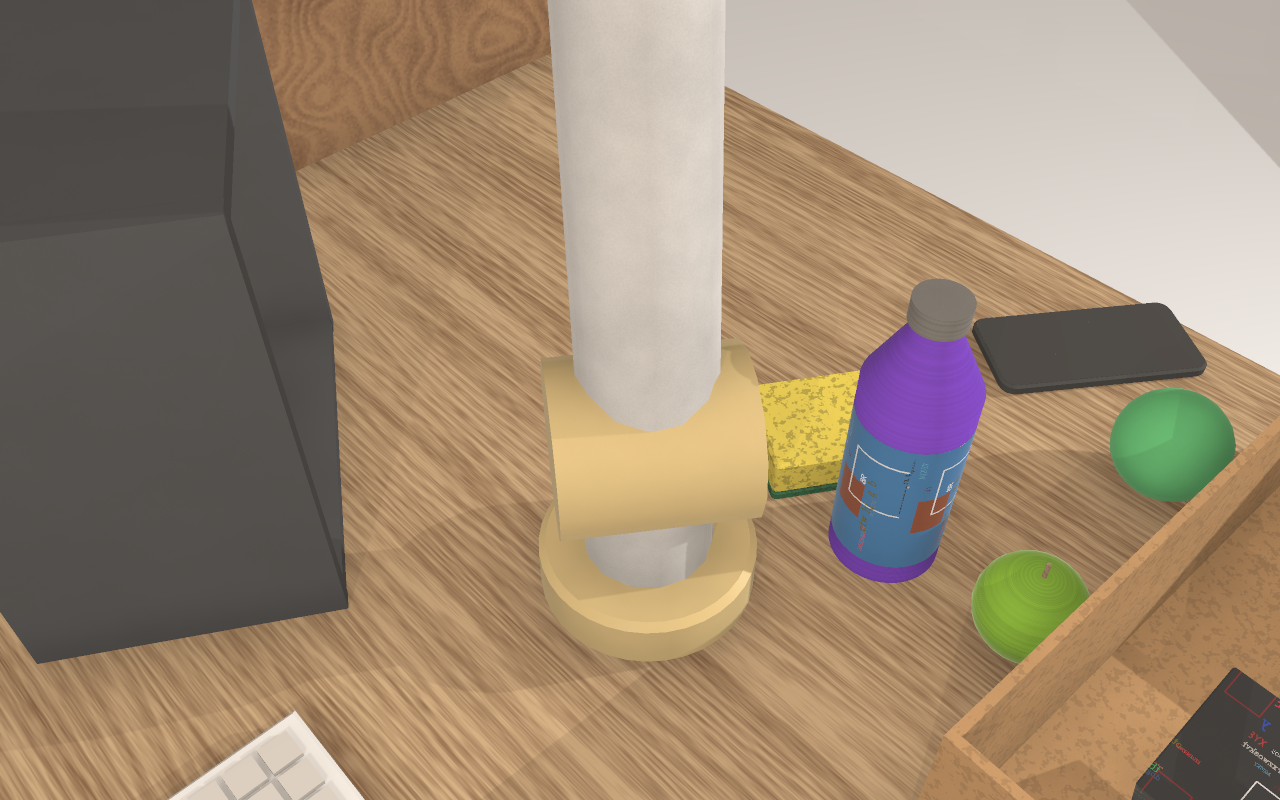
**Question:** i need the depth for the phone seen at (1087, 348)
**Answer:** 76.2 cm

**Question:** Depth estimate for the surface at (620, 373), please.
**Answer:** 50.3 cm

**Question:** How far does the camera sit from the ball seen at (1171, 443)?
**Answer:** 63.8 cm

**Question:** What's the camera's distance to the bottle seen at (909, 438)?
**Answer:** 55.6 cm

